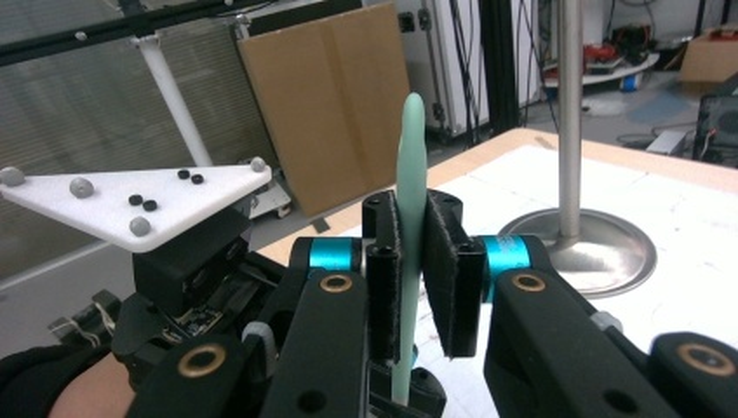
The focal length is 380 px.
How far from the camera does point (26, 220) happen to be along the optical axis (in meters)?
2.037

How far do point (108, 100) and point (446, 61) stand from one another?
1.847 meters

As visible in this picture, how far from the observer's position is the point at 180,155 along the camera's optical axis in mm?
2352

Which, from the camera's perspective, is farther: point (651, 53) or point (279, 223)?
point (651, 53)

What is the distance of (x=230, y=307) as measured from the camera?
169mm

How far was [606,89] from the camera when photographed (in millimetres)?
2629

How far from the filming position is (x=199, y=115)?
2.290 metres

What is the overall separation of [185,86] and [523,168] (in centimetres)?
220.0

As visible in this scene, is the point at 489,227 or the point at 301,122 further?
the point at 301,122

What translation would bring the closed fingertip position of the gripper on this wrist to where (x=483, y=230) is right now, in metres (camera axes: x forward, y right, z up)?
(0.343, 0.128, -0.020)

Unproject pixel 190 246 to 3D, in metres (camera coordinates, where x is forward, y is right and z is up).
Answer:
(0.155, -0.073, -0.016)

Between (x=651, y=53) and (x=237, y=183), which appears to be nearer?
(x=237, y=183)

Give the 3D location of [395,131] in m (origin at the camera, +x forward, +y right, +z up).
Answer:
(1.961, 0.139, 0.397)

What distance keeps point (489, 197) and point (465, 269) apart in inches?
18.27

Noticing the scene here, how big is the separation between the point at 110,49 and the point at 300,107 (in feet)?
3.859

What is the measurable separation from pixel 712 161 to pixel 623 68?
142.8 cm

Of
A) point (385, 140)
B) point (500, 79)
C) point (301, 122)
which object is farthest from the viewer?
point (385, 140)

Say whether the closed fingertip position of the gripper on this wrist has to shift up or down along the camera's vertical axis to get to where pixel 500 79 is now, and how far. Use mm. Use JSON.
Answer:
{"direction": "up", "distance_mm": 470}

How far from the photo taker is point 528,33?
2.035 m

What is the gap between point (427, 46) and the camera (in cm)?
206.1

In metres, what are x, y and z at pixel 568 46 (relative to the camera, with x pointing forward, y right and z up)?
(0.297, 0.157, 0.128)

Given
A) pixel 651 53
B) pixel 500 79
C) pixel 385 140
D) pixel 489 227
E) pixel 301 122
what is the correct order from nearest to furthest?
pixel 489 227
pixel 500 79
pixel 301 122
pixel 385 140
pixel 651 53

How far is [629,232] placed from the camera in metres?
0.381

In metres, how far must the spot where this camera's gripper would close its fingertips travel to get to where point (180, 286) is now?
0.094

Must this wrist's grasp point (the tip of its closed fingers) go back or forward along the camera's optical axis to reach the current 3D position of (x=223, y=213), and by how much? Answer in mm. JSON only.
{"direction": "forward", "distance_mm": 59}

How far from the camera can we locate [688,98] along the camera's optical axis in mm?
2179

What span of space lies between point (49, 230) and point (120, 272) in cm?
53.1
